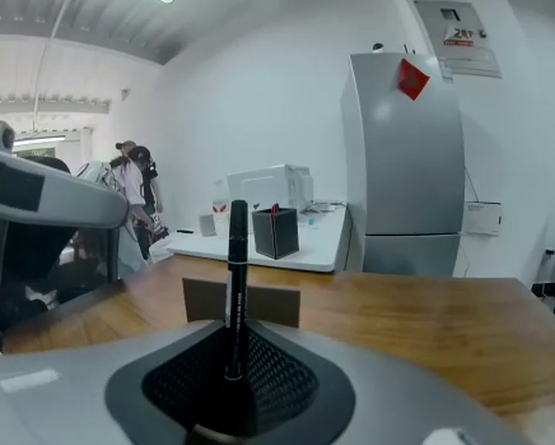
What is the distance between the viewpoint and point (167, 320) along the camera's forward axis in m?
0.28

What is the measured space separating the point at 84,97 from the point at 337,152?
12.850ft

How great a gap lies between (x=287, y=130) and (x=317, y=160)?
1.111 feet

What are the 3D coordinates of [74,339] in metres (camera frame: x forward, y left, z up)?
(0.185, 0.343, -0.210)

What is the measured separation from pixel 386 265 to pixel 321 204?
1.688ft

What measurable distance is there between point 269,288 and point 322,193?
1432 mm

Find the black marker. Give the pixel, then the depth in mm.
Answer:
(236, 273), 96 mm

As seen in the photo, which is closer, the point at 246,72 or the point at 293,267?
the point at 293,267

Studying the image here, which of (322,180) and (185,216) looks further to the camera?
(185,216)

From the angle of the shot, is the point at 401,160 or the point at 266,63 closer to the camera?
the point at 401,160

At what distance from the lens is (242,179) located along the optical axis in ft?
2.76

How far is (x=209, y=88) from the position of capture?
1.63 meters

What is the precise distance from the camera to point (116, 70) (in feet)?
5.51

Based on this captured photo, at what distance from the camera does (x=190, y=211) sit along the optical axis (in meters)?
2.09

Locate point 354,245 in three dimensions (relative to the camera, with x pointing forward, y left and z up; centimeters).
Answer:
(112.0, -45.2, -13.0)

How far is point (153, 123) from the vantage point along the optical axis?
203.2 centimetres

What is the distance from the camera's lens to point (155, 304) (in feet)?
1.07

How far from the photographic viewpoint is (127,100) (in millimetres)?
2174
